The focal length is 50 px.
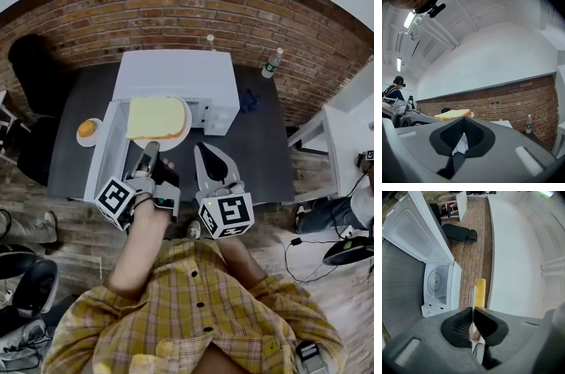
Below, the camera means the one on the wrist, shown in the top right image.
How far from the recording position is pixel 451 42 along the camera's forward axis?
1.14 meters

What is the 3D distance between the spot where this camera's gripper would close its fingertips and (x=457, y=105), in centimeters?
98.9

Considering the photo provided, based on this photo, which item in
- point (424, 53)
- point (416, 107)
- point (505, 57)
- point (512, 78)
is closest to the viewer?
point (512, 78)

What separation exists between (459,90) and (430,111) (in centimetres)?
148.0

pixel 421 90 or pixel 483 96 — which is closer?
pixel 483 96

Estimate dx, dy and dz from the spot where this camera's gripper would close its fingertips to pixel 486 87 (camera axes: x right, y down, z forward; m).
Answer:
(0.215, -0.103, 0.658)

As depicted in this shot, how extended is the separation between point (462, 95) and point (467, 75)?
1.284ft

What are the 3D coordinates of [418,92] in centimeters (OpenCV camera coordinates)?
(-320.6, 5.5, 217.1)

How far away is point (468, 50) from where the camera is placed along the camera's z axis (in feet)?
3.26

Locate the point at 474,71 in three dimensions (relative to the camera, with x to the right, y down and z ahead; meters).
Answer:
(0.024, -0.309, 0.826)

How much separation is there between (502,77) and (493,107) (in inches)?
16.88

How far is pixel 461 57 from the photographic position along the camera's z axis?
1029 millimetres

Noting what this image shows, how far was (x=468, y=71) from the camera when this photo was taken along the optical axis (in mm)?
878

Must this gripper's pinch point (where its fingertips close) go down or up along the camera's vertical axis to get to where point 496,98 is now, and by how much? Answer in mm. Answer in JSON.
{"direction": "down", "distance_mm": 50}

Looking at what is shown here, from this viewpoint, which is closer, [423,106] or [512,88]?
[512,88]

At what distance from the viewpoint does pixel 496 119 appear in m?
0.70

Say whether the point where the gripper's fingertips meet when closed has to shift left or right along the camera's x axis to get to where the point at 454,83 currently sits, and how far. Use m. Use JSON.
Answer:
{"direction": "left", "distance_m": 0.319}

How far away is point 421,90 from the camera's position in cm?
191.4

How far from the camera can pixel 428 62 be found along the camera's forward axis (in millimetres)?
1791

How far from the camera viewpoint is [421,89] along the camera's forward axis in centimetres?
187.9

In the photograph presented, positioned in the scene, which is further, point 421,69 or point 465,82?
point 421,69

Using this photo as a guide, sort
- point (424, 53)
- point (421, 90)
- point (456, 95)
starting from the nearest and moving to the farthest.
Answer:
1. point (456, 95)
2. point (424, 53)
3. point (421, 90)

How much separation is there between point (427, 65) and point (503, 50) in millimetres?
3114

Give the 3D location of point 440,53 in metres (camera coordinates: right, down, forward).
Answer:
(-1.229, -1.505, 1.576)

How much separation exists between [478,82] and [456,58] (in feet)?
2.83

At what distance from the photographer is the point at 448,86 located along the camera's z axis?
3.357 ft

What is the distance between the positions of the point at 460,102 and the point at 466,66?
2.212 feet
